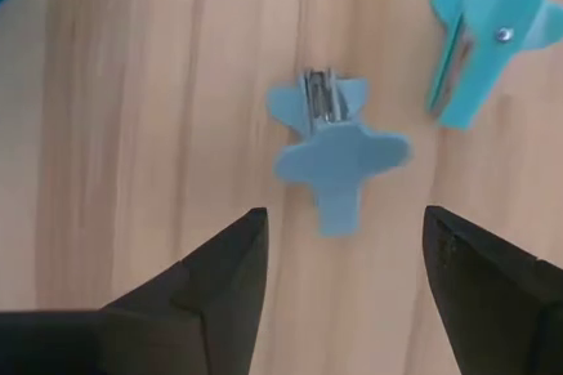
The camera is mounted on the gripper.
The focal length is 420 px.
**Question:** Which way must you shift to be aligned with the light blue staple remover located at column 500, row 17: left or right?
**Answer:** Right

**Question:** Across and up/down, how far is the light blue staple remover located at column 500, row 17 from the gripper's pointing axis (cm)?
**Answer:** Right by 4.4 cm / up by 5.0 cm

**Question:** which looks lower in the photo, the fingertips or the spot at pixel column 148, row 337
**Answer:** The spot at pixel column 148, row 337

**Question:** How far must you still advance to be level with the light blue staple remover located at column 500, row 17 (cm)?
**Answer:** Around 2.8 cm

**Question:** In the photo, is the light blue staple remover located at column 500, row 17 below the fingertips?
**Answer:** No

